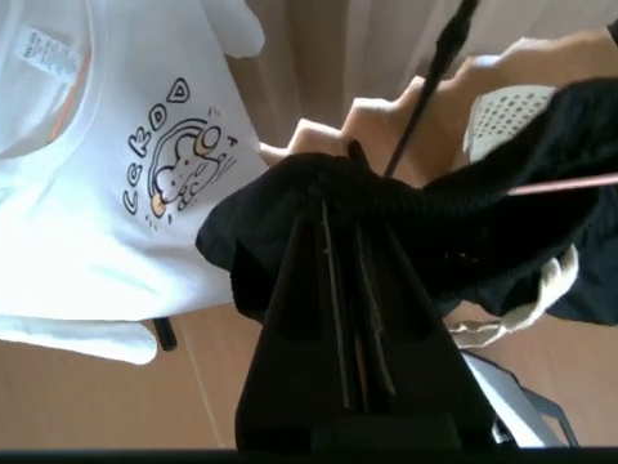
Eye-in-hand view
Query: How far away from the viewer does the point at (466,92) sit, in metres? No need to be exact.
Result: 1.34 metres
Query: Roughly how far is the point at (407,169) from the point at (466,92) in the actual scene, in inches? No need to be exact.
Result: 13 inches
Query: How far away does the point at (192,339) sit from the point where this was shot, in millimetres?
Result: 1353 millimetres
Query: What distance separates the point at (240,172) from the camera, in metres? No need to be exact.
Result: 0.67 metres
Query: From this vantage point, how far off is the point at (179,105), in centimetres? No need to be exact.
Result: 49 centimetres
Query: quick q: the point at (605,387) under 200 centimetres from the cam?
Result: Yep
